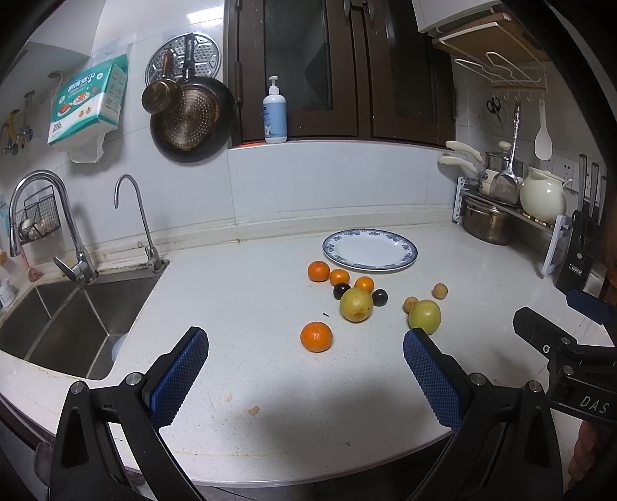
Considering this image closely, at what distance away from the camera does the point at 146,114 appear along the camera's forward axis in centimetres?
41.9

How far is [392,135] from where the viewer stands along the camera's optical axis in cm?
61.8

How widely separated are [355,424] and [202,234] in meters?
0.570

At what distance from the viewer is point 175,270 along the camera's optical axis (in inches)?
19.32

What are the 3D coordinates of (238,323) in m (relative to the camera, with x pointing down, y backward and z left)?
(0.094, -0.338, 0.100)

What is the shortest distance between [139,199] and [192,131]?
0.198 metres

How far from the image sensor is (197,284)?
1.430ft

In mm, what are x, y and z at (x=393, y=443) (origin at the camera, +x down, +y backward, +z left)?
(175, -165, -85)

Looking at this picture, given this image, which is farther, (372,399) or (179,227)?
(179,227)

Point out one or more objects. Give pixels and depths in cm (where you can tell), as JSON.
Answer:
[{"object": "steel sink", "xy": [66, 312]}, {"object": "blue-rimmed white plate", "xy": [370, 253], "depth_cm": 51.9}, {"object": "lone orange", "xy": [316, 336], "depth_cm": 27.4}]

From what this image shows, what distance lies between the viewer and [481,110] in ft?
1.705

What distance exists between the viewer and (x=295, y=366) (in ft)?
0.873

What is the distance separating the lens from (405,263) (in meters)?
0.452

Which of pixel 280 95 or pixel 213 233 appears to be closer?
pixel 280 95

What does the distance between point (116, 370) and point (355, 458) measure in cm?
32.9

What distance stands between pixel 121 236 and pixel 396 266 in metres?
0.749

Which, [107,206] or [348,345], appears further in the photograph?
[107,206]

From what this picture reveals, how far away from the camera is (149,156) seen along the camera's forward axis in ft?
1.558
